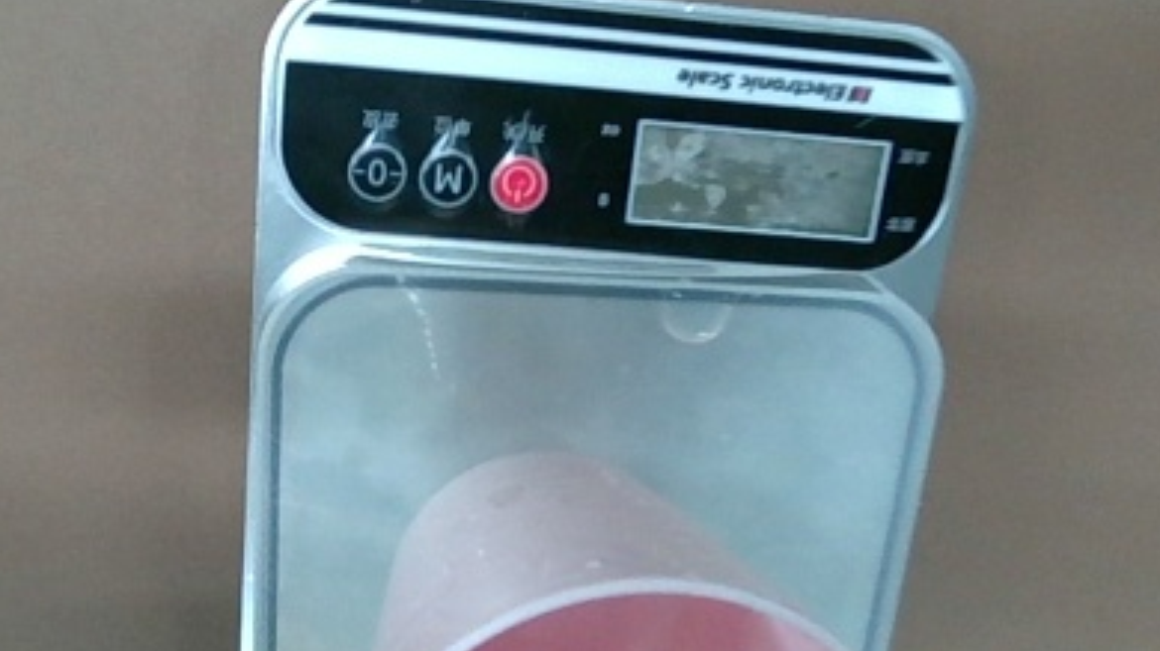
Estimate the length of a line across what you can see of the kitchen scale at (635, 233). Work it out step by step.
True span ≈ 14.3 cm
Opposite edges: (253, 398), (933, 422)
Span in the image = sqrt((933 - 253)^2 + (422 - 398)^2) = 680 px
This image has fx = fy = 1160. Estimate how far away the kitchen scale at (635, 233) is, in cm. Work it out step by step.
Depth = focal length * true span / span in the image = 1160 * 14.3 / 680 = 24.4 cm
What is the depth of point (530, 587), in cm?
15.3
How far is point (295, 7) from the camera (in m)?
0.23
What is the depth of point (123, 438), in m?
0.27
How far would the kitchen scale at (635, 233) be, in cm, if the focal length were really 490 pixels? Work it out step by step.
Depth = focal length * true span / span in the image = 490 * 14.3 / 680 = 10.3 cm
